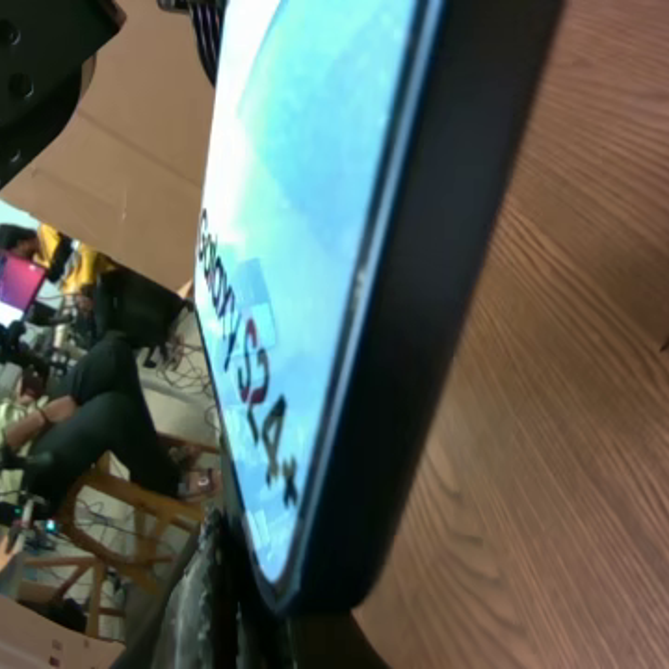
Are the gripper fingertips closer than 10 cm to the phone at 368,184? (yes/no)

Yes.

